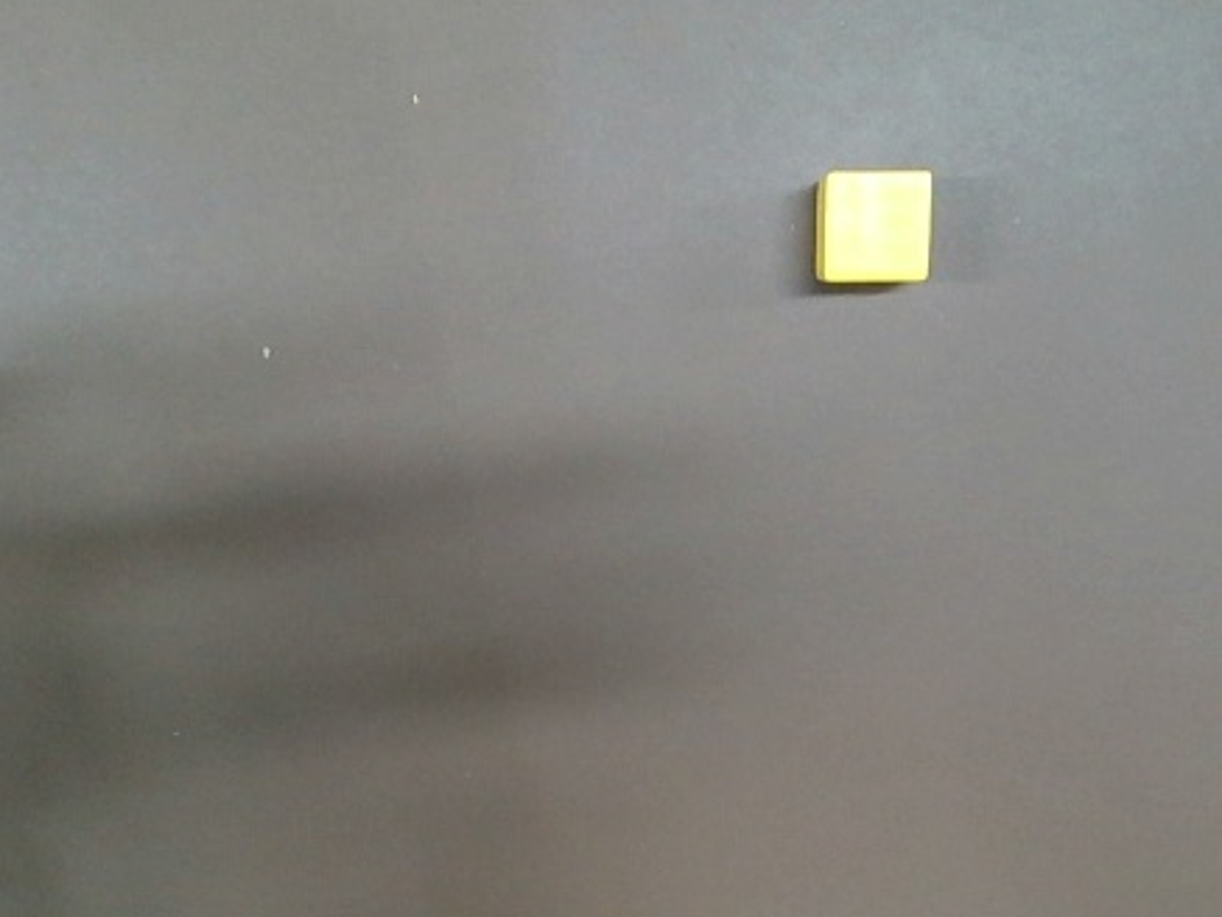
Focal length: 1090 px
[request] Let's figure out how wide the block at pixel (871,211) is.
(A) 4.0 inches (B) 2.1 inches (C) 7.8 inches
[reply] B
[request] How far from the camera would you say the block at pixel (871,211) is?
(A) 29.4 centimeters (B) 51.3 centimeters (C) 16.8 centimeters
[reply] B
